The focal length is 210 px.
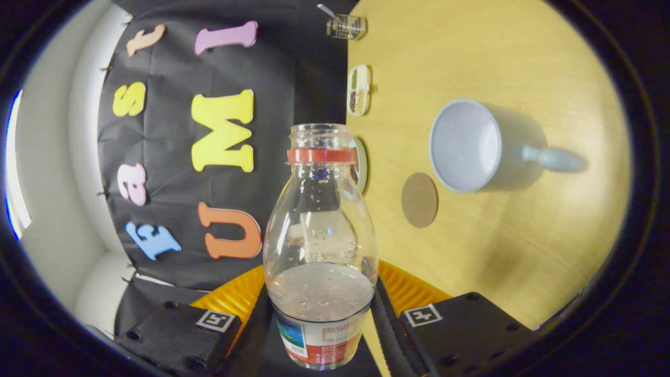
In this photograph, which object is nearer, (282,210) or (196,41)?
(282,210)

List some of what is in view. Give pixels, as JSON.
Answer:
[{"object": "clear bottle", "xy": [320, 242]}, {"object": "wooden table", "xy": [501, 32]}]

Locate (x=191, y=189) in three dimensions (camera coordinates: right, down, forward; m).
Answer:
(-0.626, 0.014, 0.787)

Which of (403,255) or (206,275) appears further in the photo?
(206,275)

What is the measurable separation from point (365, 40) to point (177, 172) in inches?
36.86

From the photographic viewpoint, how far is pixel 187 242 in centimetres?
85.6

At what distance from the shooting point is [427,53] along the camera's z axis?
245 millimetres

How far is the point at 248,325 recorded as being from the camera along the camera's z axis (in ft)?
0.22

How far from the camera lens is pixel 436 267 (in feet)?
0.89

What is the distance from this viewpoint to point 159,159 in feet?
2.40

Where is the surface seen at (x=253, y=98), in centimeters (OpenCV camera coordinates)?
(-30.7, -39.4, 70.6)

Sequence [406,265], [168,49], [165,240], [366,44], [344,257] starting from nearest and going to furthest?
[344,257], [406,265], [366,44], [168,49], [165,240]

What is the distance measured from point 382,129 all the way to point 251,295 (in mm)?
453

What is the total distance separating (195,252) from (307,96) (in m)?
0.99

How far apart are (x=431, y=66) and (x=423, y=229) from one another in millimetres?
289

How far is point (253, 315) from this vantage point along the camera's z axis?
0.08 metres

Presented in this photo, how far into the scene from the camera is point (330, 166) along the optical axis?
93mm

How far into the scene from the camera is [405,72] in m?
0.33
